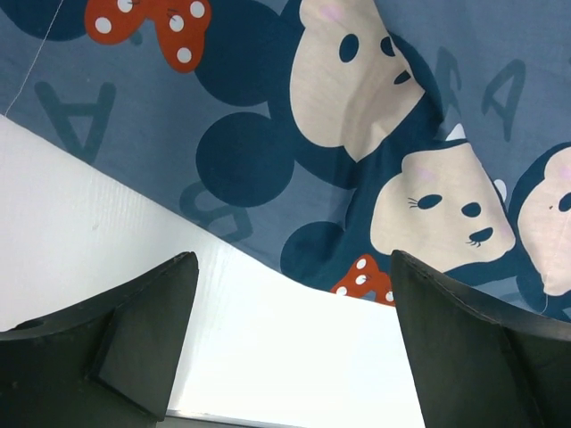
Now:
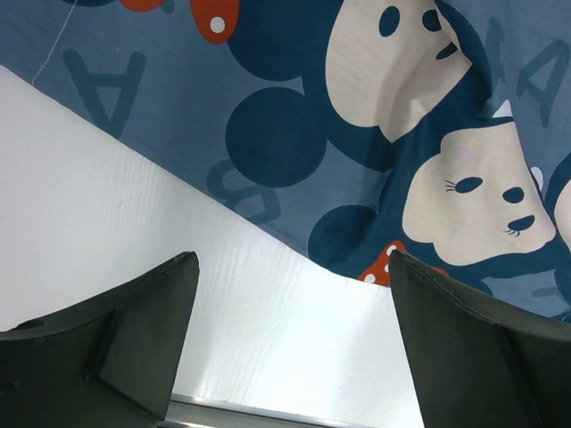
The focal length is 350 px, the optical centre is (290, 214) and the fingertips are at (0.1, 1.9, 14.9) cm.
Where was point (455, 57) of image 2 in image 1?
[410, 84]
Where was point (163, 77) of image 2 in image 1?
[134, 105]
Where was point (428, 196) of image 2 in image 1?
[394, 212]
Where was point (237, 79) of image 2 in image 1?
[205, 106]
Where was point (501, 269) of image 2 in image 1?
[467, 278]
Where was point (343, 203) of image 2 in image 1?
[312, 220]
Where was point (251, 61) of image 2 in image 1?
[218, 88]
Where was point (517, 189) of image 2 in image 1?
[474, 204]
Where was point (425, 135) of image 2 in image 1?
[386, 156]
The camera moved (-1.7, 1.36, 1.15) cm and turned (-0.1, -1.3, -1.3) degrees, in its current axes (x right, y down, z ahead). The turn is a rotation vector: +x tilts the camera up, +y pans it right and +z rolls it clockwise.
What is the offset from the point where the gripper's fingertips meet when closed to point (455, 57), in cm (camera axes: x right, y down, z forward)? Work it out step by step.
In image 1: (410, 84)
Lens distortion: small
Without the rotation = (410, 84) rotated by (0.1, 1.3, 1.3) degrees = (422, 85)
Shift in x = 422 - 455 = -33 px
Pixels from centre = 422 - 290 = 132 px
Depth = (focal length * move right - pixels from centre * move ahead) / shift = (350 * (-1.7) - 132 * 1.15) / (-33) = (-595 - 151.8) / (-33) = -746.8 / (-33) = 22.6 cm
Right of the camera: about 10.8 cm
Down from the camera: about -10.3 cm
From the fingertips = (right, down, depth) - fingertips = (10.8, -10.3, 22.6) - (0.1, 1.9, 14.9) = (10.7, -12.2, 7.7) cm
Between the fingers? no
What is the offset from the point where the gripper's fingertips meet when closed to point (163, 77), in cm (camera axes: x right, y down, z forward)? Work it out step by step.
In image 1: (134, 105)
Lens distortion: small
Without the rotation = (134, 105) rotated by (0.1, 1.3, 1.3) degrees = (146, 102)
Shift in y = 102 - 77 = 25 px
Pixels from centre = 102 - 214 = -112 px
Depth = (focal length * move down - pixels from centre * move ahead) / shift = (350 * 1.36 - (-112) * 1.15) / 25 = (476 - (-128.8)) / 25 = 604.8 / 25 = 24.2 cm
Right of the camera = (x - centre x) * depth / focal length = (163 - 290) * 24.2 / 350 = -8.8 cm
Down from the camera = (y - centre y) * depth / focal length = (77 - 214) * 24.2 / 350 = -9.5 cm
From the fingertips = (right, down, depth) - fingertips = (-8.8, -9.5, 24.2) - (0.1, 1.9, 14.9) = (-8.9, -11.4, 9.3) cm
Between the fingers? no
